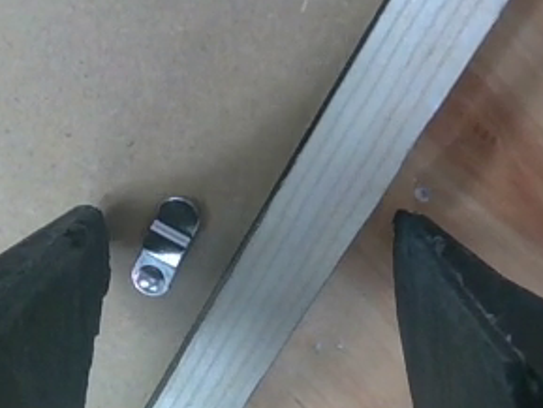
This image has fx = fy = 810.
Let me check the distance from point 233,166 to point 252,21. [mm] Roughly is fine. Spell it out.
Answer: twenty-seven millimetres
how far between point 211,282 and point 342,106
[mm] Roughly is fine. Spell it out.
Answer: forty-nine millimetres
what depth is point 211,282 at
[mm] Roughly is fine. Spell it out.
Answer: one hundred sixty millimetres
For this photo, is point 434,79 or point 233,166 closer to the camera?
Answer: point 434,79
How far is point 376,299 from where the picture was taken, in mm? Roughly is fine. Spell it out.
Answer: one hundred fifty-nine millimetres
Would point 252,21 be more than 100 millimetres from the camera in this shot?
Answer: yes
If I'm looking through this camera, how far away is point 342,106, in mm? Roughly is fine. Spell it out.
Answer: one hundred thirty-one millimetres
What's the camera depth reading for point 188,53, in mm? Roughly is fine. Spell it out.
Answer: one hundred forty-three millimetres
